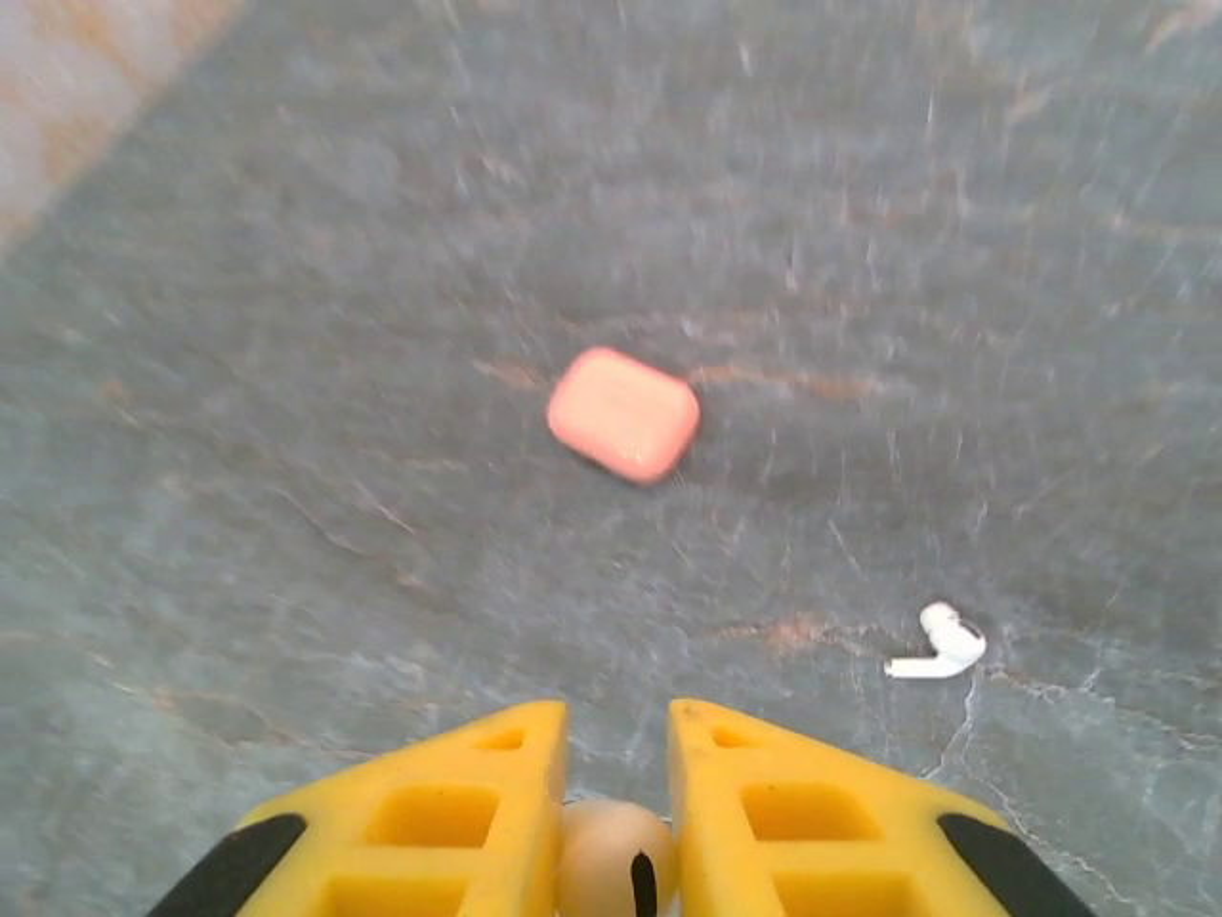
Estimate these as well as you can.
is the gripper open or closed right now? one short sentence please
it's mostly closed, with a small gap left between the tips.
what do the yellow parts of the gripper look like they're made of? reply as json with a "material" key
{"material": "plastic"}
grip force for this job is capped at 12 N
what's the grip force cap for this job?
12 N
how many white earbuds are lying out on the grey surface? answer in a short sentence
there's one white earbud lying on the grey surface.
Ignore everything else; how wide is the pink case at (623,413)? No need to be exact. Tell me briefly.
Just about 6cm.
